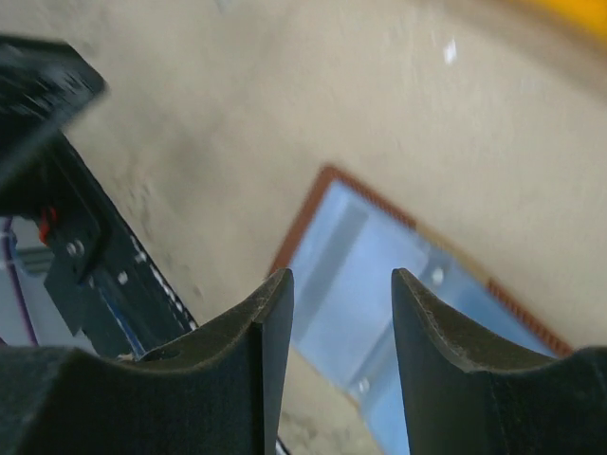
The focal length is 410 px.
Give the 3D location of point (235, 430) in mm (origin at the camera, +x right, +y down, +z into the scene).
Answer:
(-11, 34, 69)

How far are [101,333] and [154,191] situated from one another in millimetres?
138

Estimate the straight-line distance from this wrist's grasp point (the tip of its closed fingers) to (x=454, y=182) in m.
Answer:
0.07

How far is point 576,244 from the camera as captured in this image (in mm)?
152

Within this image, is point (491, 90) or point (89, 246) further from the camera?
point (89, 246)

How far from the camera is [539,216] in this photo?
6.30 inches

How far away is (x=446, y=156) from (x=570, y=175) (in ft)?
0.17

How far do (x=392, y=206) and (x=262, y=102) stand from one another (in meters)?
0.10

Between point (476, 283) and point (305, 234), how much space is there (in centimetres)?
9.6

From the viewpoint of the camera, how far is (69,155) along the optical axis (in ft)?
1.23

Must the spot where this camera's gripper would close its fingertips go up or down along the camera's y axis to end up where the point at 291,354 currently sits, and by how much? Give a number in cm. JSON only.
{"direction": "down", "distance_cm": 5.9}

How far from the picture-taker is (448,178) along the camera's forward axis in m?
0.18

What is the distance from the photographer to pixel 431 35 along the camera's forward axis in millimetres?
182

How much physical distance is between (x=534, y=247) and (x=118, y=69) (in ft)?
1.03

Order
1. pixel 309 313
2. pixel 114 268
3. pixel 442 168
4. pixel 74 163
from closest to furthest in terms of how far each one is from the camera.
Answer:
pixel 442 168, pixel 309 313, pixel 114 268, pixel 74 163

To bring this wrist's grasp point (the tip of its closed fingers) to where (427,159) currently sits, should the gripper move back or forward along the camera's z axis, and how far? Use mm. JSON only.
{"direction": "forward", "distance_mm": 38}

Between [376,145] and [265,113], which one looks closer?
[376,145]

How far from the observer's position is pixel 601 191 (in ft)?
0.48

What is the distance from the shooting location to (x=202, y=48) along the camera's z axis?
0.27 meters

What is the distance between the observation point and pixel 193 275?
0.965 ft

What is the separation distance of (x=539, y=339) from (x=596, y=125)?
89 millimetres

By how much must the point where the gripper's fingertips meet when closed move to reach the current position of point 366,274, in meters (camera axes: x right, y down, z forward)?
(0.018, 0.006, 0.060)

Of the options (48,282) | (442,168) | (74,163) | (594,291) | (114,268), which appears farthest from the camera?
(48,282)

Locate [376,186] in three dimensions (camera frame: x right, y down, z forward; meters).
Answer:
(0.037, -0.021, 0.204)

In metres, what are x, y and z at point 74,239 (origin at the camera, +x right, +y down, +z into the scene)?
(-0.191, 0.010, 0.365)

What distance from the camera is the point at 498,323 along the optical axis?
0.17 meters
